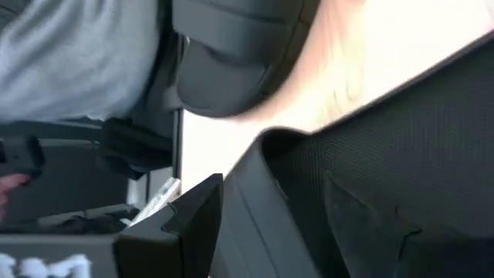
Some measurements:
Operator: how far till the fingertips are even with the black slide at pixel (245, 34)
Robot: That'd be 8.9 centimetres.
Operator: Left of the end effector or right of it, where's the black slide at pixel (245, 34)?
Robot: left
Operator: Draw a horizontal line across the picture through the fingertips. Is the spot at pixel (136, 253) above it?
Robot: No.
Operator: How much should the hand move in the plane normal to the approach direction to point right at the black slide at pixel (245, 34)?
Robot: It's 1.3 centimetres to the left and 6.3 centimetres up in the gripper's frame.
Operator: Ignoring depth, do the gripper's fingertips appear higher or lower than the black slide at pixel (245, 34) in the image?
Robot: The gripper's fingertips are lower in the image.
